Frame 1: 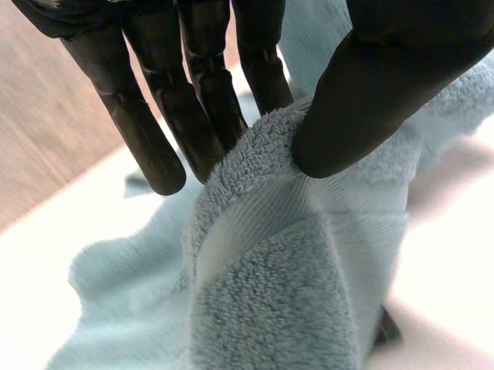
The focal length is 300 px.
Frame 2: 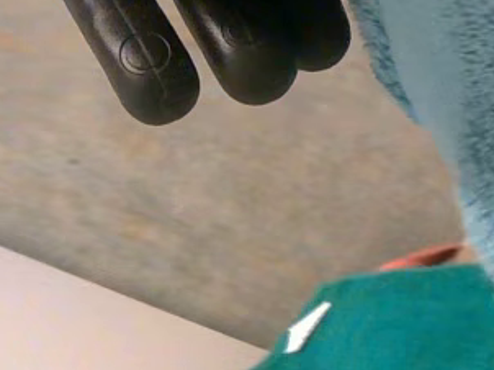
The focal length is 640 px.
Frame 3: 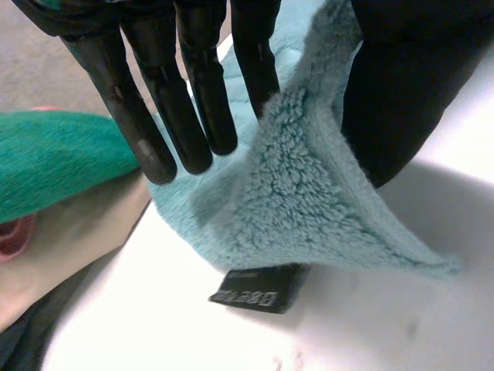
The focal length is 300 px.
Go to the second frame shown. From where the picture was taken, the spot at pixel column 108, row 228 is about 79 cm away.
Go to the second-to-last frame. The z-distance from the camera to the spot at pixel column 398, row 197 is 78 cm.
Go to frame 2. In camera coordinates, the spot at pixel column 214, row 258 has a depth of 80 cm.
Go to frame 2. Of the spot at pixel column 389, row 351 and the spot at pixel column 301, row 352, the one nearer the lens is the spot at pixel column 389, row 351.
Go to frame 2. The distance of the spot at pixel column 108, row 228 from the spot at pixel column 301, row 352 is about 30 cm.
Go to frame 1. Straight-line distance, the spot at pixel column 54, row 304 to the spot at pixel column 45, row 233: 26 cm.
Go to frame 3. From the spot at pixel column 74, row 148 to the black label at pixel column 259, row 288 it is 20 cm.
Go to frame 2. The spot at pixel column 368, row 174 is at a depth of 77 cm.
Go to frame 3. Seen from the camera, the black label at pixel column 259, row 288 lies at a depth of 13 cm.
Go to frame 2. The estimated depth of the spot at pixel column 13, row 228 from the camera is 78 cm.
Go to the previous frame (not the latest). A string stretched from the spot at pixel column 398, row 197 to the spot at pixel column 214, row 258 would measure 23 cm.
